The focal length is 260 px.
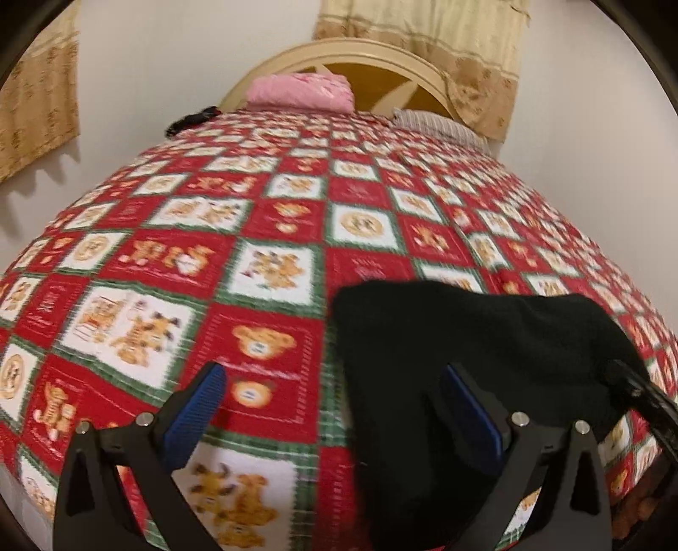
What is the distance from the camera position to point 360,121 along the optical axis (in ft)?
3.502

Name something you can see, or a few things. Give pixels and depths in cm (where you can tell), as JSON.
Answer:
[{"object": "striped pillow", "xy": [437, 125], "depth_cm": 117.8}, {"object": "headboard", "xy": [360, 55]}, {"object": "pink pillow", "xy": [301, 91], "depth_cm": 103.0}]

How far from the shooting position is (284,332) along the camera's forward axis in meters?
0.185

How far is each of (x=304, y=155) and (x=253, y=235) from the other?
29.4 cm

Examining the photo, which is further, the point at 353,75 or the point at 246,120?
the point at 353,75

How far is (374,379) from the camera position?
5.67 inches

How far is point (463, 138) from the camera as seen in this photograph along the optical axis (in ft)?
3.850

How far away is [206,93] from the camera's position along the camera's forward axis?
1.269m

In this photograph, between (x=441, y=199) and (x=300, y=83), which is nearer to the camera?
(x=441, y=199)

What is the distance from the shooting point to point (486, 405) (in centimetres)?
7.2

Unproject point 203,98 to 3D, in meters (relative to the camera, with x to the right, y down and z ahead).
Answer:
(-0.897, -1.344, 1.290)

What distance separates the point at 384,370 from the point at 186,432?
4.43 inches

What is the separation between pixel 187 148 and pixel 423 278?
2.082 ft

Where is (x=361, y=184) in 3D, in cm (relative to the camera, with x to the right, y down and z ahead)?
(4.8, -16.6, 38.8)

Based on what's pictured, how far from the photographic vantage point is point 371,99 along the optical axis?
133.0 cm

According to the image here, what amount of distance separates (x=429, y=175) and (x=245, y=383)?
569 millimetres

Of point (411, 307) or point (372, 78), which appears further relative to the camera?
point (372, 78)

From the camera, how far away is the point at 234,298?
202 millimetres
